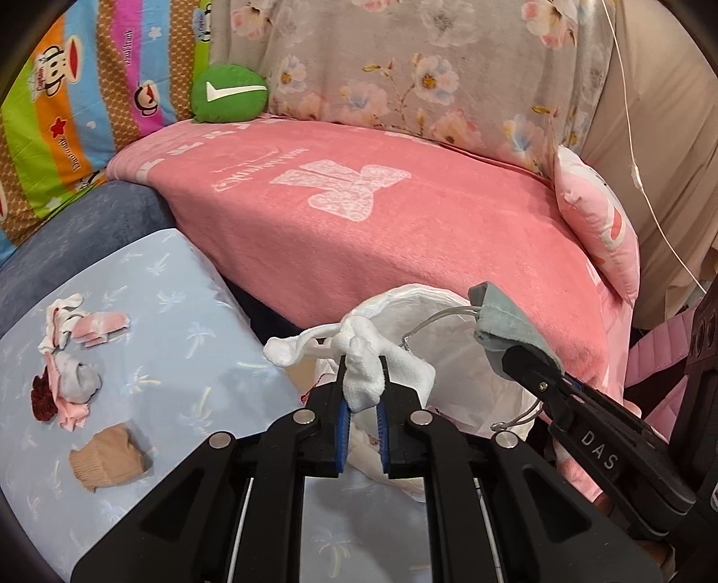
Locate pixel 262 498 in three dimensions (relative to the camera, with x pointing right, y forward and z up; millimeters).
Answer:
(-23, 45, -45)

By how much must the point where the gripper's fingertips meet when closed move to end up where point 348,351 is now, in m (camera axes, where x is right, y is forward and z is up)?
(-0.007, -0.017, 0.011)

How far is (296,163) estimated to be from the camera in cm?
55.9

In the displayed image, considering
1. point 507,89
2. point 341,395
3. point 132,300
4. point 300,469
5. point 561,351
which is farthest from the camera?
point 507,89

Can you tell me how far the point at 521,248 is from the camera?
0.438 metres

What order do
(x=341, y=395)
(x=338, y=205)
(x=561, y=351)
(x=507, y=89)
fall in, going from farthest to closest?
1. (x=507, y=89)
2. (x=338, y=205)
3. (x=561, y=351)
4. (x=341, y=395)

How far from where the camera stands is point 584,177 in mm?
466

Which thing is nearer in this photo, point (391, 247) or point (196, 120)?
point (391, 247)

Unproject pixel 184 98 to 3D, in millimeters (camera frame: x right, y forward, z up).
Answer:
(-762, 749, 821)

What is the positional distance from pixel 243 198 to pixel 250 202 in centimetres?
2.2

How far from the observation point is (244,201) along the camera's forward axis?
43.4cm

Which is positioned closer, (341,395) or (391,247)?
(341,395)

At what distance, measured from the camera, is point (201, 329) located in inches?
11.23

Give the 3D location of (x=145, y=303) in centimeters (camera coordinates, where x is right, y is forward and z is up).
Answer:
(-30.4, 29.2, -1.3)

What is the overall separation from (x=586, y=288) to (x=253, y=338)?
55.2cm

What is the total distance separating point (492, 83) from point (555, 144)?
27.4 cm

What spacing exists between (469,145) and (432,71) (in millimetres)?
288

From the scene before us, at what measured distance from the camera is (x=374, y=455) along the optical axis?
20.5 cm

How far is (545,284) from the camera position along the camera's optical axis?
1.236 feet

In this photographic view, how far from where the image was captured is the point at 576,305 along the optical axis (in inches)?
13.97

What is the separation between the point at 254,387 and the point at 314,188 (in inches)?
13.96

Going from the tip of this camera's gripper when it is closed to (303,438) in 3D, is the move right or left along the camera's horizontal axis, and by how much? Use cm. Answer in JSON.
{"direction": "left", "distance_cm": 1.8}

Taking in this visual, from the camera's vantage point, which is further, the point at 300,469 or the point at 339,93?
the point at 339,93

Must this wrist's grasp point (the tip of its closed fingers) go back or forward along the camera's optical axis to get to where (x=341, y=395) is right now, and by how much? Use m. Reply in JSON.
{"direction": "back", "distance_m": 0.040}

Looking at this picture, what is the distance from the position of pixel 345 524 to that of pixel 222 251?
54.6 cm

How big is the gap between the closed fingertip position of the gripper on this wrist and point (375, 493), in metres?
0.152

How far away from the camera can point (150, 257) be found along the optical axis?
0.355m
